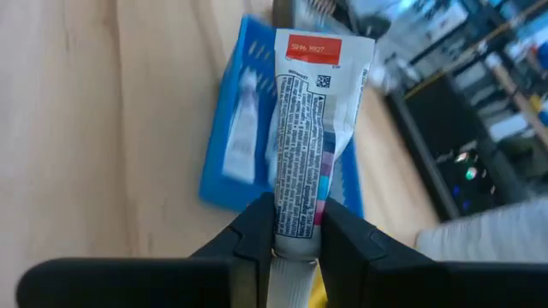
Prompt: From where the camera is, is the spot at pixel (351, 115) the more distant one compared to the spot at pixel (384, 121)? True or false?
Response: false

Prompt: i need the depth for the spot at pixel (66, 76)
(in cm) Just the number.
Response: 17.1

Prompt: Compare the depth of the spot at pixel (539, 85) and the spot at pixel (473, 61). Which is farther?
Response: spot at pixel (473, 61)

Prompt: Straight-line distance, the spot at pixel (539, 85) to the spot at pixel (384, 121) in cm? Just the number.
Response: 253.9

